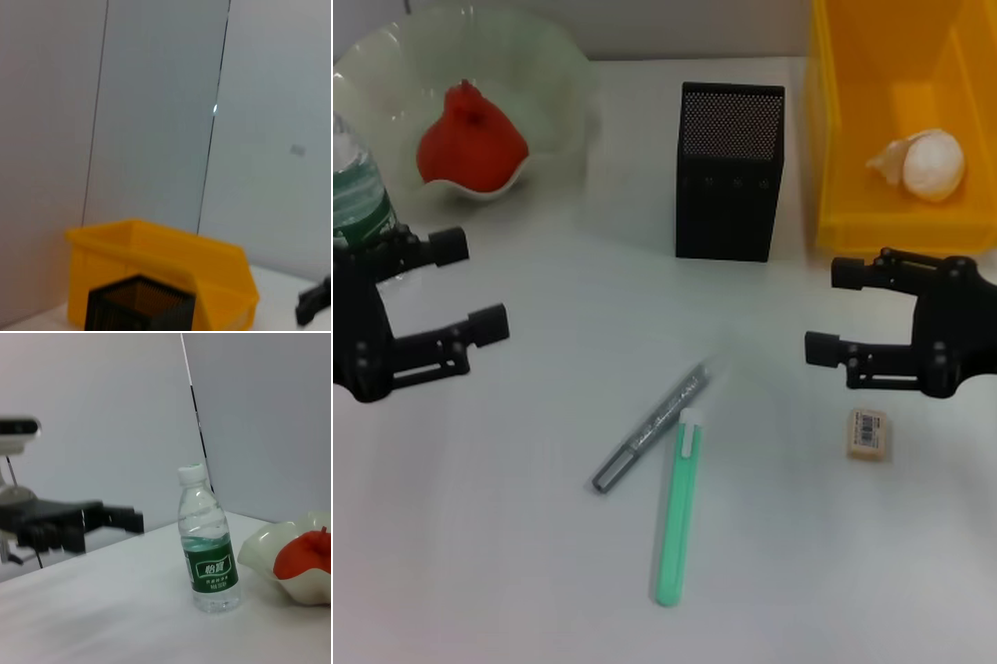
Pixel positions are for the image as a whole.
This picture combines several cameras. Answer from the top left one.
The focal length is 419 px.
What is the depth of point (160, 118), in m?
0.753
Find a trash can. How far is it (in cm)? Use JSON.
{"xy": [158, 266], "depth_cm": 46.4}
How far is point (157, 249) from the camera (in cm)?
61.9
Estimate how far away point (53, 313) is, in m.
0.566
